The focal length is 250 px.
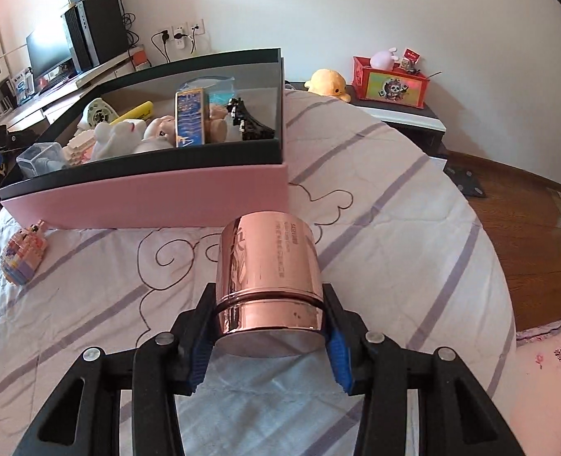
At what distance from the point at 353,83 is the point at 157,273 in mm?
1277

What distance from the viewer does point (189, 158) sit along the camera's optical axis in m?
0.120

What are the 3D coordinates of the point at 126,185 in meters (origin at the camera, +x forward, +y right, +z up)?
(0.129, -0.091, 0.025)

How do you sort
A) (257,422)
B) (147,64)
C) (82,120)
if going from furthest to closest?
1. (147,64)
2. (82,120)
3. (257,422)

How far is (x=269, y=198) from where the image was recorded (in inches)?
5.49

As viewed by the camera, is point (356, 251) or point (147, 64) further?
point (147, 64)

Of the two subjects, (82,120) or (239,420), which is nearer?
(239,420)

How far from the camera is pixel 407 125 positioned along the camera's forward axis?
2.908 ft

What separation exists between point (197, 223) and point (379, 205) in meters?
0.120

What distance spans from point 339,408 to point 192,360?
6.9 cm

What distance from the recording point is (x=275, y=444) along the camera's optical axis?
7.9 centimetres

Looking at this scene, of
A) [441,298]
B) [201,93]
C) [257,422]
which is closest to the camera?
[257,422]

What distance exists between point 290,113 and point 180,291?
0.673ft

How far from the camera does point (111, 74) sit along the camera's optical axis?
32.12 inches

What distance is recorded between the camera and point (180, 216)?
0.495 feet

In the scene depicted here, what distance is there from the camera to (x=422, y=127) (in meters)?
0.879

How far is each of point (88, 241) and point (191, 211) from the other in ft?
0.309

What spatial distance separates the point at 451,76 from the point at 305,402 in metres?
1.555

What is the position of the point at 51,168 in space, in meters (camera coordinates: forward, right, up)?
(0.145, -0.193, 0.051)

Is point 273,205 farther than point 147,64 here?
No

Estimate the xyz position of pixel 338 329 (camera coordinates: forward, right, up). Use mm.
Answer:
(82, 20, -35)

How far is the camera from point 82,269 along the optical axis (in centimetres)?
13.8

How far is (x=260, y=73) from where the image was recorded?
0.924 feet
